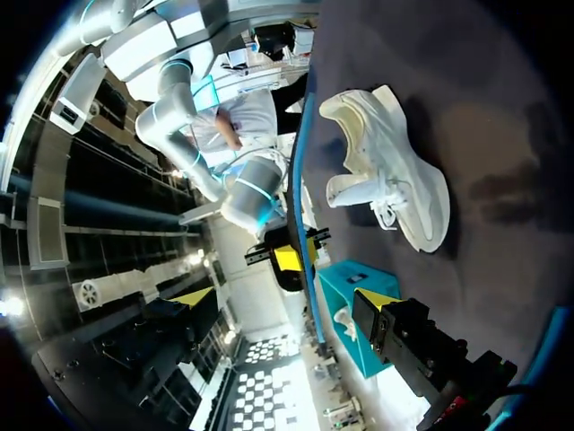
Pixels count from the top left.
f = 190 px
Input: depth of pixel <330, 287>
Give it in cm. No need to be exact.
Output: 74
Input: how far pixel <223, 251> from the shoe at <390, 171>
Give it in cm. No need to be exact.
Output: 705
Input: Please give distance of pixel <257, 206> from pixel <292, 57>. Give it in cm. No need to be exact.
Output: 235
Input: What's the camera depth reading for the shoe at <390, 171>, in cm? No need to be exact.
Output: 22
Input: how far apart pixel <405, 290> and pixel <242, 87>
Give it in cm. No need to be exact.
Output: 360
Input: What depth does the camera see pixel <405, 290> at, in cm? No need to be exact.
Output: 36
Input: Distance of pixel <257, 206> from the lens, in cm? No need to be exact.
Output: 43
